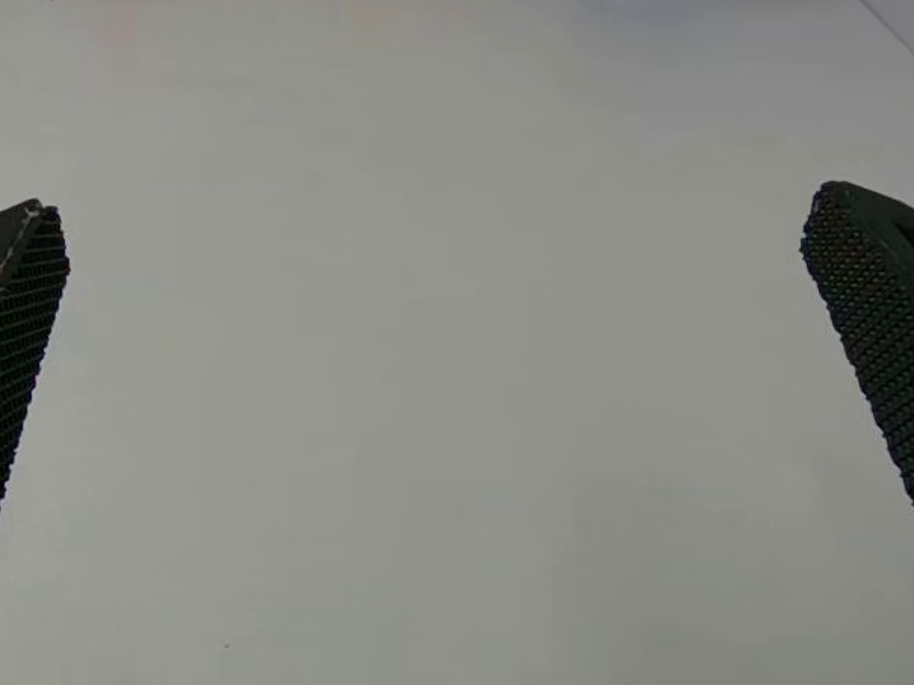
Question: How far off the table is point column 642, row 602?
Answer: Around 0.0 cm

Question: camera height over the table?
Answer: Around 21.4 cm

